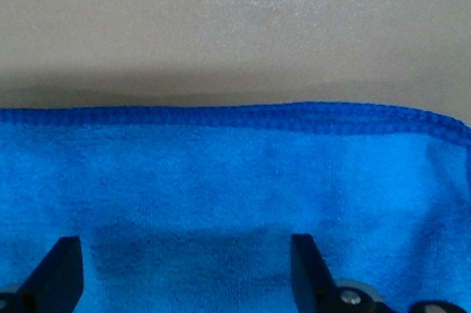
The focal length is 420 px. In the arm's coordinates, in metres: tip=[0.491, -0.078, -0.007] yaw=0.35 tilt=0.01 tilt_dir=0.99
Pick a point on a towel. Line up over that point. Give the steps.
Towel: at (185, 202)
Going straight down, the gripper lands at: (186, 248)
Gap right in the image ~ 0.001 m
Gap up in the image ~ 0.023 m
Image right, in the arm's axes = (cos(yaw), sin(yaw)) = (cos(0.35), sin(0.35)) = (0.939, 0.343)
Image up, in the arm's axes = (-sin(yaw), cos(yaw)) = (-0.343, 0.939)
Move = gap right * image right + gap up * image up = 0.001 * (0.939, 0.343) + 0.023 * (-0.343, 0.939) = (-0.007, 0.022) m
New position = tip + move = (0.491, -0.078) + (-0.007, 0.022) = (0.484, -0.056) m
Distance to move = sqrt((-0.007)**2 + 0.022**2) = 0.023 m
Lined up to begin with (within 0.02 m)? 0.023 >= 0.02, so no
